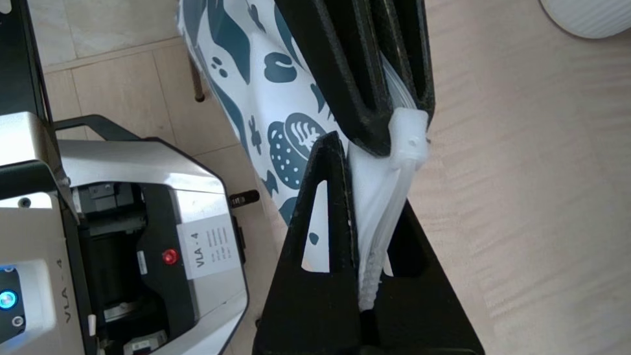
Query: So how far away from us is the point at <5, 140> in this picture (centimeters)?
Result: Somewhere near 42.2 cm.
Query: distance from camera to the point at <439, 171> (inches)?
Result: Approximately 12.1 in.
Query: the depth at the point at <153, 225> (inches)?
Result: Its depth is about 31.7 in.
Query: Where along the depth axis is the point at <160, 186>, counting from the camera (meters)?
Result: Approximately 0.815 m.
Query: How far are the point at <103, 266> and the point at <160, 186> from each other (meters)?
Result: ~0.201 m
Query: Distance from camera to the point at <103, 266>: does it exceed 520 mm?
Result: Yes.
